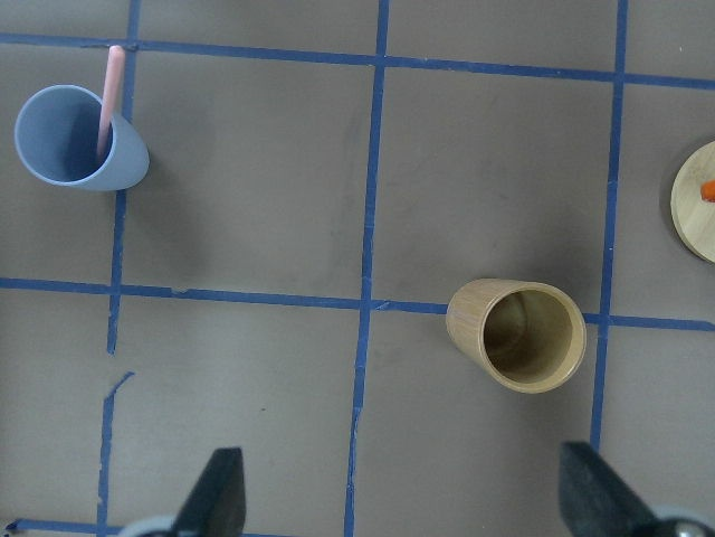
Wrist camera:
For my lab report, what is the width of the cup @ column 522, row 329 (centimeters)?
8.0cm

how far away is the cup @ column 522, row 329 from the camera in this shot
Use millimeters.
499mm

